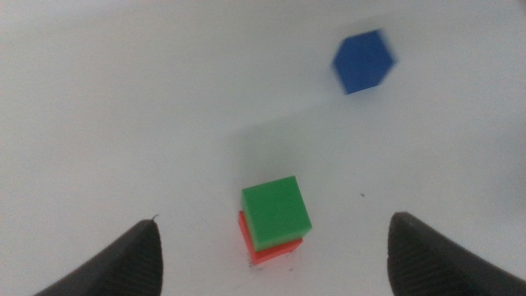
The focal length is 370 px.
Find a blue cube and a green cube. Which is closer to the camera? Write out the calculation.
Blue cube: pixel (364, 61), depth ≈ 44.6 cm
Green cube: pixel (276, 216), depth ≈ 31.8 cm
Compare the depths: 31.8 < 44.6
Closer: green cube
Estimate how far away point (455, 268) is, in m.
0.082
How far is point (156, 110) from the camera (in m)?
0.469
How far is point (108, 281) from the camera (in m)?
0.082
